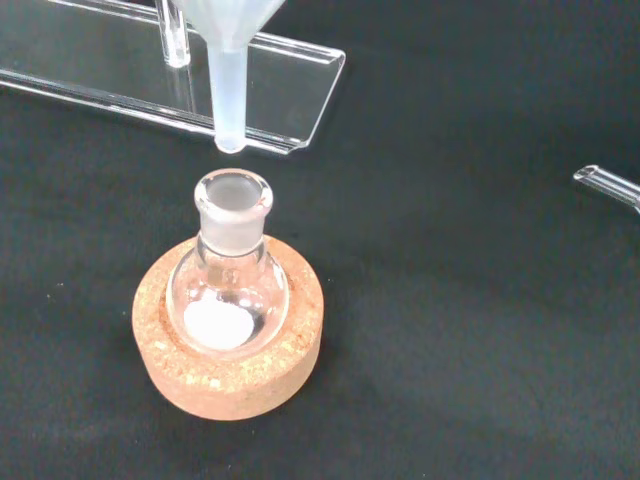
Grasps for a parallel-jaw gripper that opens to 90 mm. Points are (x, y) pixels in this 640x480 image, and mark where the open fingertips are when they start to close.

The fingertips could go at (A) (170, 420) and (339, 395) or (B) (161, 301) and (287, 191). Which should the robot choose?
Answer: B

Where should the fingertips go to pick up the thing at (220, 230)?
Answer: [[152, 258], [312, 255]]

